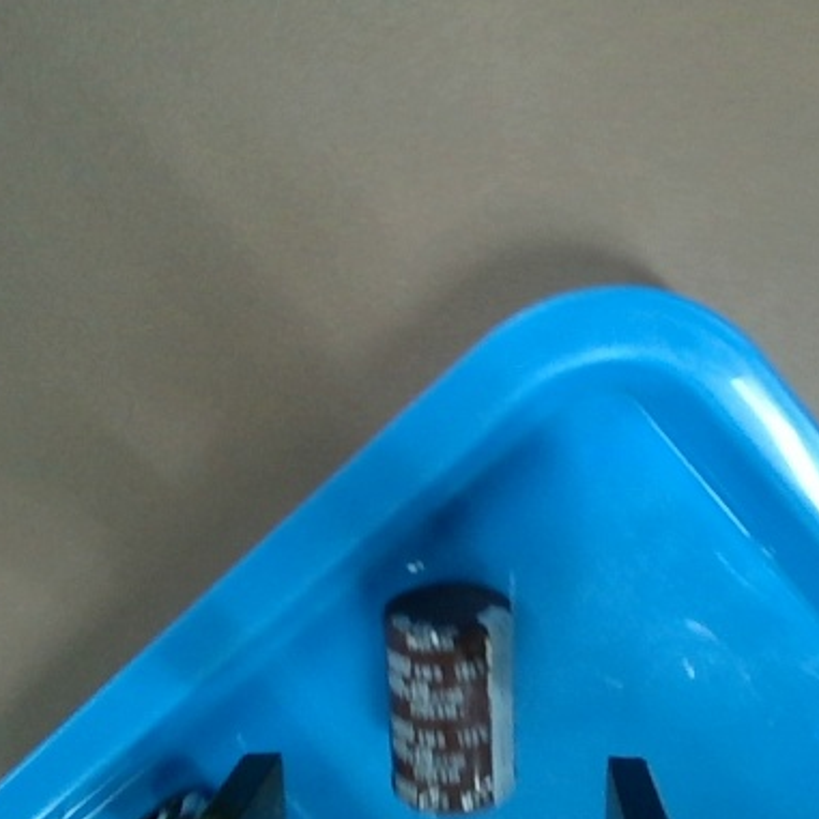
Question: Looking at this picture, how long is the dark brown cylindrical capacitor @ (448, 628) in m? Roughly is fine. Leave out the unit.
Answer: 0.05

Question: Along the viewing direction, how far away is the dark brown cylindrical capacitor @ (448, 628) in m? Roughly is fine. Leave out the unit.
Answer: 0.17

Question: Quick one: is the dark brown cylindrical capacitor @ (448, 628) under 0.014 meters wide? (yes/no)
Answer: No

